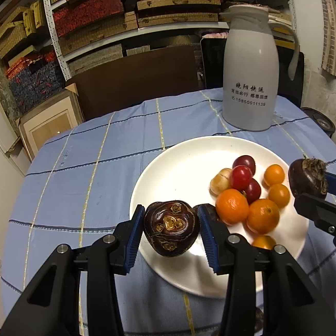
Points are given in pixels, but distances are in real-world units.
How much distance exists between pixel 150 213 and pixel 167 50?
3.443 ft

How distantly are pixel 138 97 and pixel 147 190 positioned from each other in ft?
3.05

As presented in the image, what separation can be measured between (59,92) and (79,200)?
97.9 cm

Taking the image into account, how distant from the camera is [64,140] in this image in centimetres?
45.2

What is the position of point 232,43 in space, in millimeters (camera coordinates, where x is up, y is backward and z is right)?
(258, -233, 130)

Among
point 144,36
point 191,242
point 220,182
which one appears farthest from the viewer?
point 144,36

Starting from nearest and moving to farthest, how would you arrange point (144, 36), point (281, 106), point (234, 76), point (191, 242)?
point (191, 242) < point (234, 76) < point (281, 106) < point (144, 36)

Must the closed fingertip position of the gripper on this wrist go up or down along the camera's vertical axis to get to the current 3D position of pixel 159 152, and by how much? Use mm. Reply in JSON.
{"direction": "up", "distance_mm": 68}

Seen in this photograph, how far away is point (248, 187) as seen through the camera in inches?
7.45

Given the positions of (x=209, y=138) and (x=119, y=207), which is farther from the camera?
(x=209, y=138)

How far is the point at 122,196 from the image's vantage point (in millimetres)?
266

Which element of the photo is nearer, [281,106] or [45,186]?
[45,186]

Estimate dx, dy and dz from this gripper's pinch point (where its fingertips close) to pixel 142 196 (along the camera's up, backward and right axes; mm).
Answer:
(-4, -95, -38)

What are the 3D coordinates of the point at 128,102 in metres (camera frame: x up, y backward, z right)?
(0.445, -1.004, -0.269)

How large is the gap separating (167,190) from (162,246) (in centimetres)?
15.1

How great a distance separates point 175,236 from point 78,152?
39.7 cm

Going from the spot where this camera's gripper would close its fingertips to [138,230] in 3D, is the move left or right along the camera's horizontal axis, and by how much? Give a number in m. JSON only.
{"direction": "left", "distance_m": 0.021}

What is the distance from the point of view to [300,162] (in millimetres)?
92

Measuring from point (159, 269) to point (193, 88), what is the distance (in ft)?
3.63

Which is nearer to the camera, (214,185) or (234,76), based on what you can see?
(214,185)

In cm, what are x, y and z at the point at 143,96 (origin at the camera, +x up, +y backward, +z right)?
(48.4, -99.4, -16.5)

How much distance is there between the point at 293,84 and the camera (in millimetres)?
938

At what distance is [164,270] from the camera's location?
0.15 m

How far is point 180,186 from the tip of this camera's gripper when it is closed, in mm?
124

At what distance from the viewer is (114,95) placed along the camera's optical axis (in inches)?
37.50

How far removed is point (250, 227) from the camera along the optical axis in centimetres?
16.6

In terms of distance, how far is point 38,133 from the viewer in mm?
910
